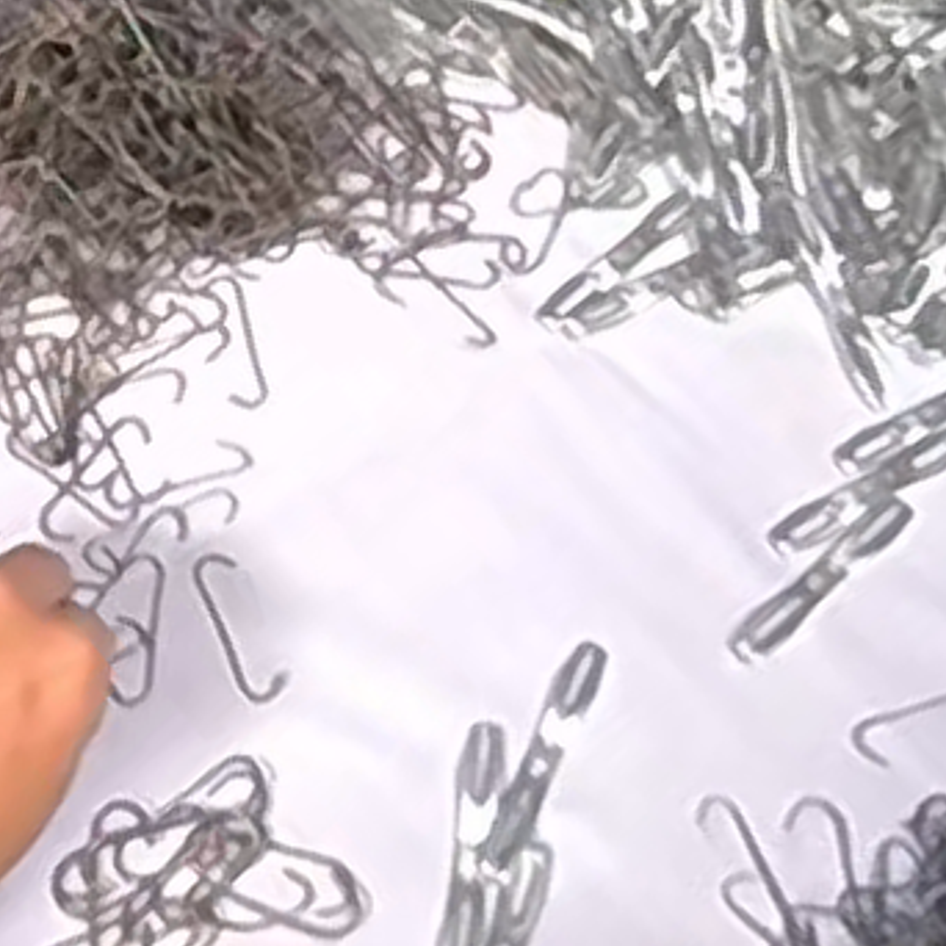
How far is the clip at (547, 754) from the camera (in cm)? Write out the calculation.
Edge pixels: (590, 641), (497, 869)
Physical size: about 6.5 cm
Size in the image = sqrt((590 - 497)^2 + (869 - 641)^2) = 246 px
Focal length: about 1800 px
Distance = focal length * physical size / size in the image = 1800 * 6.5 / 246 = 47.6 cm
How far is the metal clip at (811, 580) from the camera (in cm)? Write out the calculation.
Edge pixels: (729, 648), (893, 495)
Physical size: about 6.3 cm
Size in the image = sqrt((893 - 729)^2 + (648 - 495)^2) = 224 px
Distance = focal length * physical size / size in the image = 1800 * 6.3 / 224 = 50.6 cm
